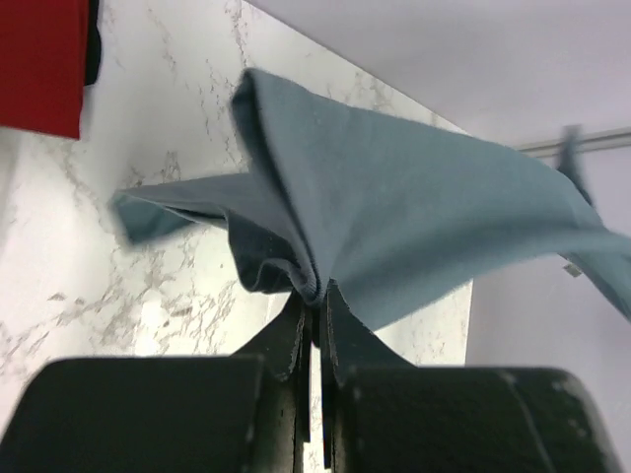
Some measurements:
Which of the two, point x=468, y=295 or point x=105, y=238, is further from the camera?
point x=468, y=295
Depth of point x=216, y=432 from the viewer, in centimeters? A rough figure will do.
3
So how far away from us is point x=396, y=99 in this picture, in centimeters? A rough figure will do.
68
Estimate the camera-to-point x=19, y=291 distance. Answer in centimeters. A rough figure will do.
36
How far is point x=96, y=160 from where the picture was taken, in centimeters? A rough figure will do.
39
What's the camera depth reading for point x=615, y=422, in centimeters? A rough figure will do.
68
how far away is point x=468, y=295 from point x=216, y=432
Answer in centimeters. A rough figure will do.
88
